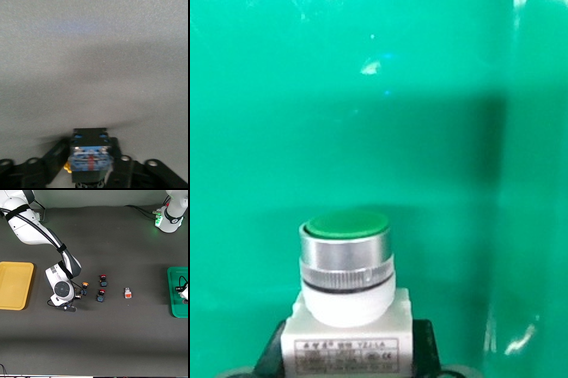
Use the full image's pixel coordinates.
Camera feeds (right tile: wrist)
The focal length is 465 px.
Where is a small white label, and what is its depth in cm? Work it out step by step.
Pixel: (345, 348)
Opposite edges: (295, 356), (399, 356)
Span in the image = 399 - 295 = 104 px
Physical span: about 3.0 cm
Distance from the camera = focal length * physical span / span in the image = 465 * 3.0 / 104 = 13.4 cm
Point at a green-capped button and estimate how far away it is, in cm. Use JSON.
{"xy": [347, 281], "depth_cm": 13.1}
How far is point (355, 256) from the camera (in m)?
0.13
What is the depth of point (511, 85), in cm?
14.3
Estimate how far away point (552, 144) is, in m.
0.13
